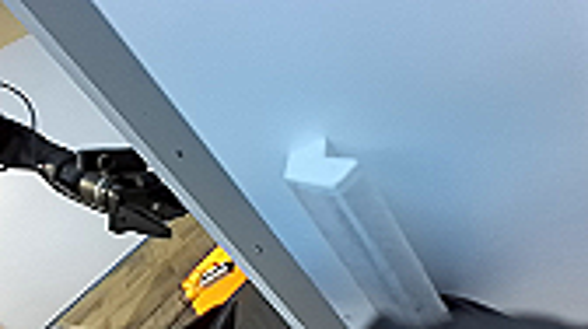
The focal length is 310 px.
Distance of the spot at (211, 281) from the lens? Tell me briefly.
6.6 feet, roughly.
What's the camera depth reading for the spot at (187, 278)? Tell me briefly.
It's about 7.3 feet away.
Which of the spot at (148, 253) and the spot at (194, 281) is at the front, depth-wise? Tell me briefly.
It looks like the spot at (194, 281) is nearer.
Any idea how far the spot at (211, 281) is from the spot at (148, 253)? Tell me briefly.
Approximately 4.2 feet.
